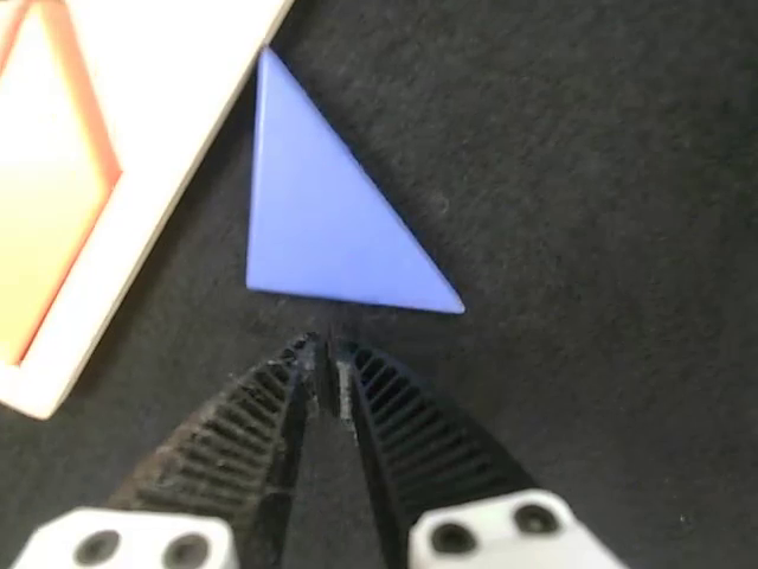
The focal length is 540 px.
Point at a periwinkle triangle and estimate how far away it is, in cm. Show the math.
Pixel: (321, 227)
Endpoints: (247, 268), (369, 176)
Span in the image = √((369 - 247)² + (268 - 176)²) = 153 px
Real span ≈ 3.6 cm
Depth = focal length × real span / span in the image = 540 × 3.6 / 153 = 12.7 cm
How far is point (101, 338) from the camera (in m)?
0.136
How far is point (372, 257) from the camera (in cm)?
12.7
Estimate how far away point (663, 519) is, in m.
0.166
